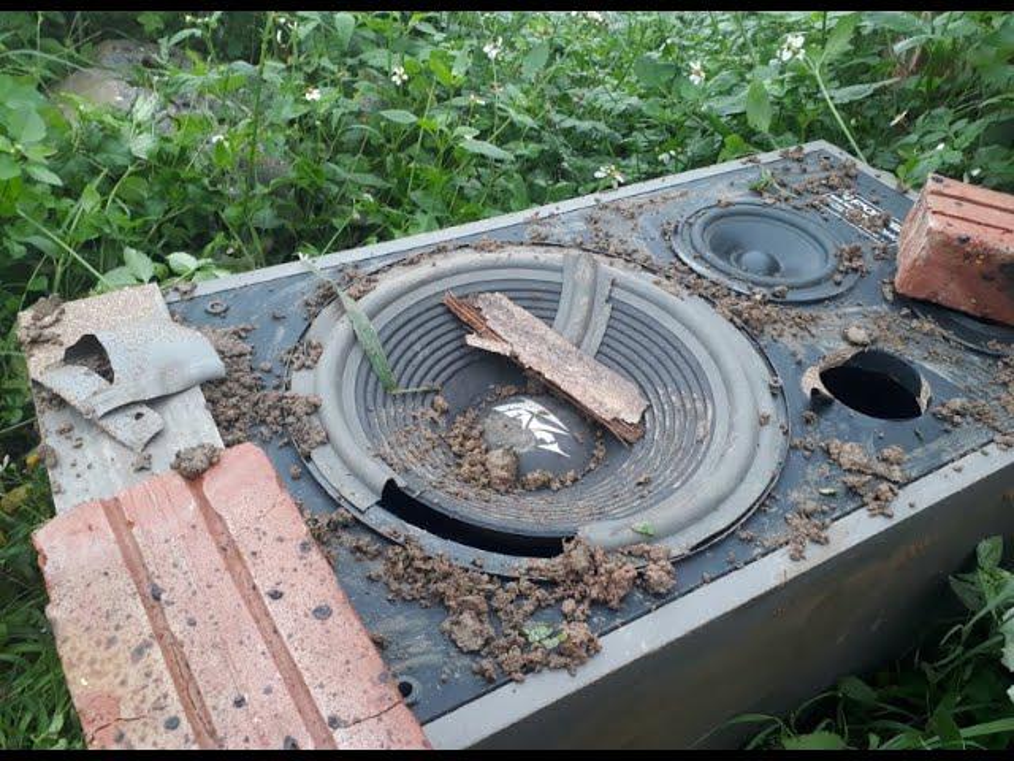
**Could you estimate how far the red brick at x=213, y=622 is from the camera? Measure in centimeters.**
57.8cm.

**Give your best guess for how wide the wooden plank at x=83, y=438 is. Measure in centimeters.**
8.3cm.

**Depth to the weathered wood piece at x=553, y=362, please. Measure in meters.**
0.796m.

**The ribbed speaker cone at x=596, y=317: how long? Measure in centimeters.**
27.1cm.

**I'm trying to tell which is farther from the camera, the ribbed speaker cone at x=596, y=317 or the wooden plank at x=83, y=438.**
The ribbed speaker cone.

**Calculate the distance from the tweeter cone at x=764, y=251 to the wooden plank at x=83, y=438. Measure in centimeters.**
44.7cm.

